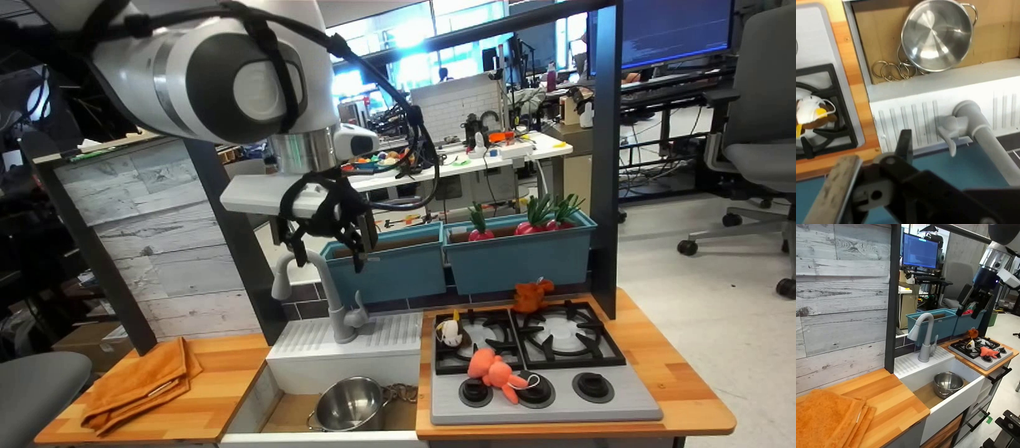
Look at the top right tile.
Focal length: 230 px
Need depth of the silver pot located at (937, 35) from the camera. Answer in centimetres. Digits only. 40.0
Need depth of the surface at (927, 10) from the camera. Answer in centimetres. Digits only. 37.5
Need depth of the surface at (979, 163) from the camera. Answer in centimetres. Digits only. 33.0
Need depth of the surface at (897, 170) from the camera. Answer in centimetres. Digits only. 10.4
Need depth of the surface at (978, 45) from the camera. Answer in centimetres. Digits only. 43.7
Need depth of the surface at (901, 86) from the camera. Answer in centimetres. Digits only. 41.2
